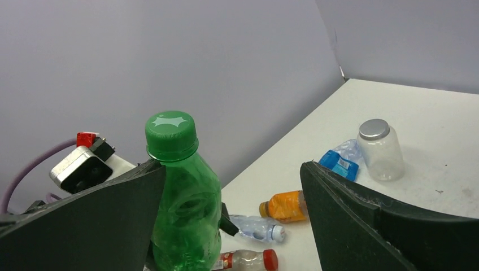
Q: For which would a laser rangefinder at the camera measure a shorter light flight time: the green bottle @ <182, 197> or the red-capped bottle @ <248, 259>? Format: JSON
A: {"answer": "the green bottle"}
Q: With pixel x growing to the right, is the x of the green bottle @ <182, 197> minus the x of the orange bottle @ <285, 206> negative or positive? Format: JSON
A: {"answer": "negative"}
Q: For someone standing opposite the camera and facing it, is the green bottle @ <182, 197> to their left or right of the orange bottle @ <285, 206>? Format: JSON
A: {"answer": "right"}
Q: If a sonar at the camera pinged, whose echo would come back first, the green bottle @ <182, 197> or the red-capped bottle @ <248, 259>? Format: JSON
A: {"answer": "the green bottle"}
